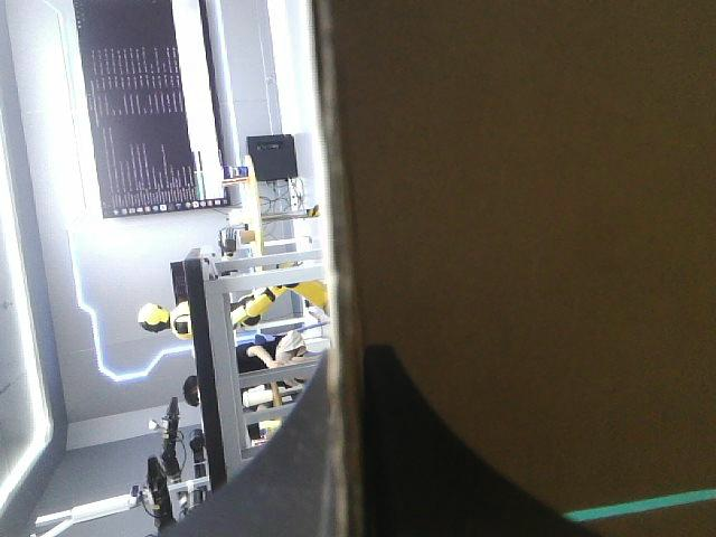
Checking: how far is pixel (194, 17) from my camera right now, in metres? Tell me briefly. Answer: Relative to the camera, pixel (194, 17) sits at a depth of 4.31 metres.
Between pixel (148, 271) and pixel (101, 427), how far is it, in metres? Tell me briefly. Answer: Measured point to point, pixel (101, 427) and pixel (148, 271) are 1.32 metres apart.
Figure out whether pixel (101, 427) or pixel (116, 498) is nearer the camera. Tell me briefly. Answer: Of pixel (116, 498) and pixel (101, 427), the one in front from the camera's view is pixel (116, 498).
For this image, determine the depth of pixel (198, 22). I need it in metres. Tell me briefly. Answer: The distance between the lens and pixel (198, 22) is 4.32 metres.
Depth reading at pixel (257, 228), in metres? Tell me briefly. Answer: Looking through the camera, pixel (257, 228) is about 4.01 metres away.
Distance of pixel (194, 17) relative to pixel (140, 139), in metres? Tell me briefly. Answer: From pixel (140, 139) to pixel (194, 17) it is 1.03 metres.
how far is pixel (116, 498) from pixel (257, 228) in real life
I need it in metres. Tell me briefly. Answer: The Euclidean distance from pixel (257, 228) to pixel (116, 498) measures 2.11 metres.
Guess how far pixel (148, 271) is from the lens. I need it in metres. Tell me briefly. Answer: Measured from the camera, pixel (148, 271) is 4.43 metres away.
